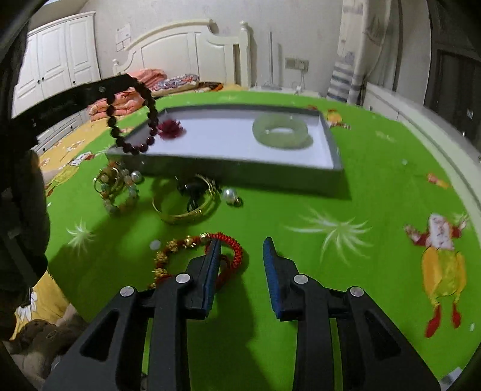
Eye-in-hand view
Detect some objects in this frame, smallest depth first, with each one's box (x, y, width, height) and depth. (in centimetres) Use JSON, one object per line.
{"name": "red beaded bracelet", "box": [149, 232, 94, 57], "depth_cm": 11.8}
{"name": "white pearl", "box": [149, 240, 12, 10], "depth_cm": 13.8}
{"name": "gold bangle", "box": [152, 174, 65, 50], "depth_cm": 16.0}
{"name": "white pearl", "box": [222, 188, 16, 16], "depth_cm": 16.0}
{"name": "black hair clip", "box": [177, 177, 31, 35], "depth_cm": 17.4}
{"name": "multicolored bead bracelet", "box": [93, 162, 48, 52], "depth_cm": 18.2}
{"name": "white pearl", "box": [130, 171, 12, 12], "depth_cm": 19.3}
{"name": "gray shallow box", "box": [107, 104, 240, 94], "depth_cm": 24.3}
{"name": "green jade bangle", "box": [253, 113, 56, 36], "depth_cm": 25.1}
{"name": "dark red flower", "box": [157, 119, 28, 20], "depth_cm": 26.9}
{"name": "white wooden headboard", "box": [113, 19, 138, 69], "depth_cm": 111.5}

